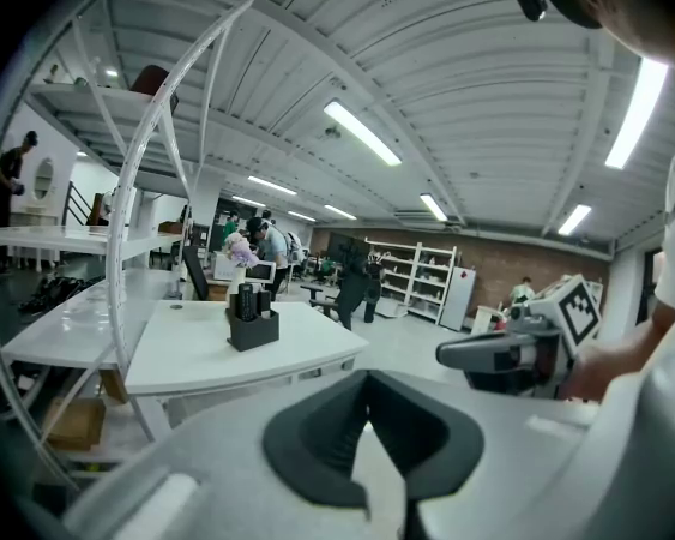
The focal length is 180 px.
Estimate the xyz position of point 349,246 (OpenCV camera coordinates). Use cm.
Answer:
(29.2, -58.1, 445.4)

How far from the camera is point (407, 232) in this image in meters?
5.260

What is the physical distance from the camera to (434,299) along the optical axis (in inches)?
163.10

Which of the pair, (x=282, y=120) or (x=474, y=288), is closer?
(x=282, y=120)

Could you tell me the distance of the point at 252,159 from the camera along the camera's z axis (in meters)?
3.635

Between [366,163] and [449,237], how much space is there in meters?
3.109

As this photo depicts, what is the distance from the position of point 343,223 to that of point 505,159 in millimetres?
4759

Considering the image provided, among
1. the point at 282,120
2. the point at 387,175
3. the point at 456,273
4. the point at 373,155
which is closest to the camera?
the point at 282,120

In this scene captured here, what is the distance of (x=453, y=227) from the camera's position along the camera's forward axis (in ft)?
13.602

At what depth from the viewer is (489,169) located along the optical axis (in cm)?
200.9

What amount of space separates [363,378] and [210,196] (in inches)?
239.49

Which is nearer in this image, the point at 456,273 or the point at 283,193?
the point at 456,273

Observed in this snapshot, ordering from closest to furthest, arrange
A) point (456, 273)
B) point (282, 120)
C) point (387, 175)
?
point (282, 120), point (387, 175), point (456, 273)

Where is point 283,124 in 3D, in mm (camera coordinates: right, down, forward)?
(-874, -2236, 2383)

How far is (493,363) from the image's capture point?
126mm

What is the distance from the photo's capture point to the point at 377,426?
82mm

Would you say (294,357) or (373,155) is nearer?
(294,357)

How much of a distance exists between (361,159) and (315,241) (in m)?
3.205

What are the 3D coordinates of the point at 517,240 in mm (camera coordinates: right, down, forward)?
(4260, -798, 3118)

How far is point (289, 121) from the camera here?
2.309m

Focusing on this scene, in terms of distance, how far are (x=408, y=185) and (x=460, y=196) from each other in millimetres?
1116

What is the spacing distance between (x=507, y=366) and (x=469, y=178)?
3.498 m

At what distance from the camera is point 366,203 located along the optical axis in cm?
506.6
